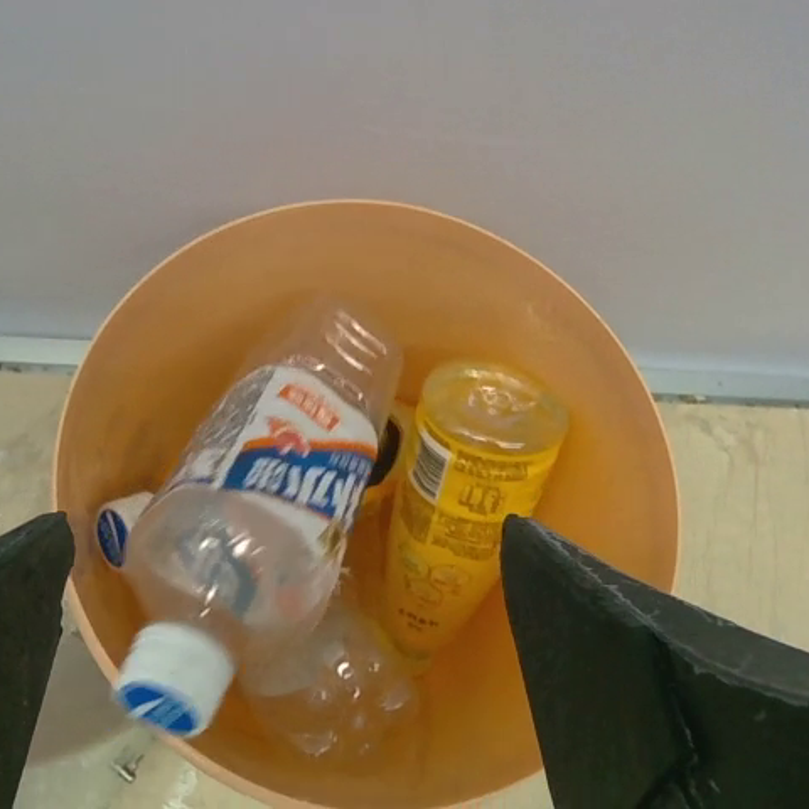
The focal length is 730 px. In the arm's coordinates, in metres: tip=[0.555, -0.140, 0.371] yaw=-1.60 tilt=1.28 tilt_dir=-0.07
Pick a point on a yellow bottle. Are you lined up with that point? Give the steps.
Yellow bottle: at (459, 506)
Where the gripper would land, going straight down: (261, 605)
Offset right in the image: about 0.091 m
Offset up in the image: about 0.060 m
Image right, in the arm's axes = (cos(yaw), sin(yaw)) = (cos(-1.60), sin(-1.60)) = (-0.029, -1.000)
Image up, in the arm's axes = (-sin(yaw), cos(yaw)) = (1.000, -0.029)
Move = offset right * image right + offset up * image up = 0.091 * (-0.029, -1.000) + 0.060 * (1.000, -0.029) = (0.057, -0.093) m
New position = tip + move = (0.555, -0.140) + (0.057, -0.093) = (0.612, -0.233) m
Distance to move = sqrt(0.057^2 + (-0.093)^2) = 0.109 m
Lined up (within 0.02 m)? 0.109 >= 0.02, so no
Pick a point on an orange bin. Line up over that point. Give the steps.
Orange bin: at (509, 304)
Where the gripper would land, going straight down: (261, 605)
Offset right in the image: about 0.107 m
Offset up in the image: about 0.140 m
Image right, in the arm's axes = (cos(yaw), sin(yaw)) = (cos(-1.60), sin(-1.60)) = (-0.029, -1.000)
Image up, in the arm's axes = (-sin(yaw), cos(yaw)) = (1.000, -0.029)
Move = offset right * image right + offset up * image up = 0.107 * (-0.029, -1.000) + 0.140 * (1.000, -0.029) = (0.137, -0.111) m
New position = tip + move = (0.555, -0.140) + (0.137, -0.111) = (0.692, -0.251) m
Distance to move = sqrt(0.137^2 + (-0.111)^2) = 0.176 m
Lined up before moving (within 0.02 m)? 0.176 >= 0.02, so no
